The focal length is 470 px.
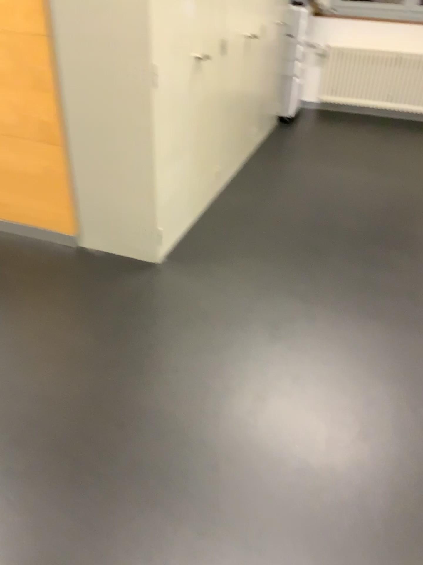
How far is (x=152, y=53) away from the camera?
1991 mm

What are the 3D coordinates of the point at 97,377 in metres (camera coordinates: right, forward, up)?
(-0.45, 1.86, -0.40)

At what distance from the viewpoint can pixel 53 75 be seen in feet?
7.23

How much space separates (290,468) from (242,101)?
8.36 feet

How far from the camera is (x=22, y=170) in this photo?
2.58 meters

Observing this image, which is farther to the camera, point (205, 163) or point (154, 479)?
point (205, 163)

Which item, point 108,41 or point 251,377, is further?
point 108,41

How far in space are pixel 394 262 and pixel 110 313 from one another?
1627 millimetres

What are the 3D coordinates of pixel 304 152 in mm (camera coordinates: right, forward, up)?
(848, 4281, 1125)

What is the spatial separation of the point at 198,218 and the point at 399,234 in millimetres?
1287

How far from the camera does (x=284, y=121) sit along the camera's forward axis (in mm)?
4965

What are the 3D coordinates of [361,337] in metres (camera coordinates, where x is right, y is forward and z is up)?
(0.69, 2.14, -0.28)

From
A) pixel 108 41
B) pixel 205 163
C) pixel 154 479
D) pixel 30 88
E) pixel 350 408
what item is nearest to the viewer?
pixel 154 479

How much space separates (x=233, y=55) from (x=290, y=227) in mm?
1114

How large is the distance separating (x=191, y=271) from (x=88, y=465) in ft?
4.04

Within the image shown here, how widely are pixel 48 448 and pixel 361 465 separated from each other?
1.05 meters

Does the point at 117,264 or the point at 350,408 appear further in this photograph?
the point at 117,264

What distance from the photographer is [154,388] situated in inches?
71.9

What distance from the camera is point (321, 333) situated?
2.16 m

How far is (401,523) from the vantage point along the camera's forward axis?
141 cm

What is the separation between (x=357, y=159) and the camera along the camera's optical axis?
4.22 metres

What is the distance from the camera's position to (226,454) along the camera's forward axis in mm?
1594

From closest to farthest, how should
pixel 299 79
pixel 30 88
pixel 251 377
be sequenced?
1. pixel 251 377
2. pixel 30 88
3. pixel 299 79
